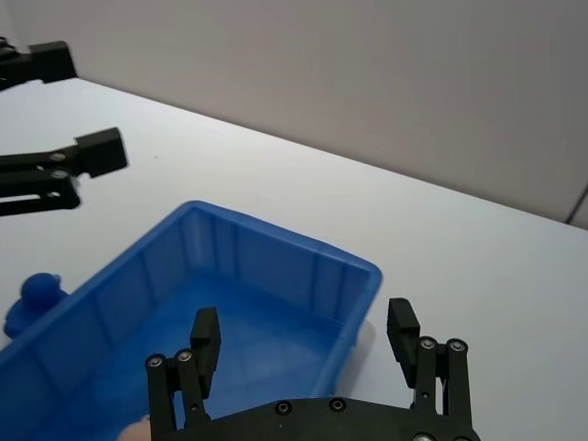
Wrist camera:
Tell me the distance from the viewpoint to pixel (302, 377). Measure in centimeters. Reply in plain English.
Along the camera's viewing axis, pixel (302, 377) is 30.2cm out.
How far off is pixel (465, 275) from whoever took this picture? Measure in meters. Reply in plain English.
The depth of pixel (465, 275) is 0.396m.
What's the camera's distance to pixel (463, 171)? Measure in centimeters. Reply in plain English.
In camera coordinates, pixel (463, 171) has a depth of 49.9cm.
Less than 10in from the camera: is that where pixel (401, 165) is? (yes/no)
no
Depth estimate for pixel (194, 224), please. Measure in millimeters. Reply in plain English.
The camera is separated from pixel (194, 224) by 347mm.
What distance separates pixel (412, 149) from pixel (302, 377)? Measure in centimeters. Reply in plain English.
The segment joining pixel (412, 149) and pixel (302, 377) has a length of 32.9cm.
